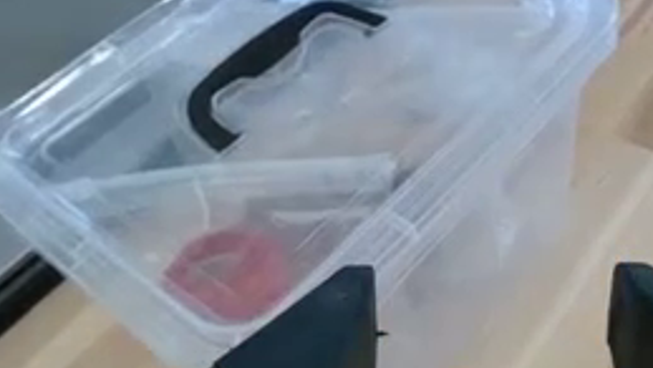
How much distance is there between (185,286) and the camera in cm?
31.2

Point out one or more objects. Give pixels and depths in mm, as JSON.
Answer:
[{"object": "box handle", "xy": [248, 54], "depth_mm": 379}, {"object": "bandage", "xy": [233, 270], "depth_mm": 316}]

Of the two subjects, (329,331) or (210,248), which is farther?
(210,248)

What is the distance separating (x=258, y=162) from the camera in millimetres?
333

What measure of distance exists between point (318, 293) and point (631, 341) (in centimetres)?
3.8

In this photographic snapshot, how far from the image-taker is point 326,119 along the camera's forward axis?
1.137 ft

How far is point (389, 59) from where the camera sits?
1.196 feet

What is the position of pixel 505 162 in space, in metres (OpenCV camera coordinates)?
(0.072, -0.009, 0.323)

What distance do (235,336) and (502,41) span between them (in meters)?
0.180

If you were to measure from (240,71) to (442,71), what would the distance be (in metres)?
0.091

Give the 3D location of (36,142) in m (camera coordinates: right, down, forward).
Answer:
(-0.125, -0.018, 0.367)

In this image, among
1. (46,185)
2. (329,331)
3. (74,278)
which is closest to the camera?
(329,331)

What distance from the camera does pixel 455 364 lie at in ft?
1.396

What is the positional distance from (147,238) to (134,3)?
6.719 feet

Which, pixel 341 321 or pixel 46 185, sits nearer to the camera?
pixel 341 321

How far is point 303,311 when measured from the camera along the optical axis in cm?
9.1

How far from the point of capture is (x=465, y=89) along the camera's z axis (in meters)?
0.347

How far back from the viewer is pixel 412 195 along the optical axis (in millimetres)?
305
